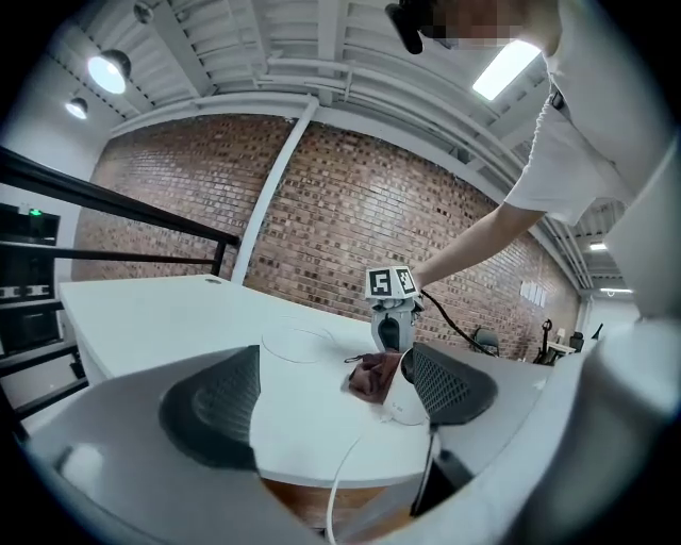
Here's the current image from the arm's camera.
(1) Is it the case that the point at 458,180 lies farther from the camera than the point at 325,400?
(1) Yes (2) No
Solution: 1
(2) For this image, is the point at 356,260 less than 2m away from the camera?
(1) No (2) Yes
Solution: 2
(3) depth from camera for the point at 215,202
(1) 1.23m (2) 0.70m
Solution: 1
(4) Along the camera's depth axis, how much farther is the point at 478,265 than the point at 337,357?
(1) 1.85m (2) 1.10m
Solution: 2
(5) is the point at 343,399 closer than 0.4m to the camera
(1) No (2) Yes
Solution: 2
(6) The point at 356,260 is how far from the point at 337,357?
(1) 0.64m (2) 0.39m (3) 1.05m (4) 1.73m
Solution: 3
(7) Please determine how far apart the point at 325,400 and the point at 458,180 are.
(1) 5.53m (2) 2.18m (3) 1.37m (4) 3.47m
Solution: 2
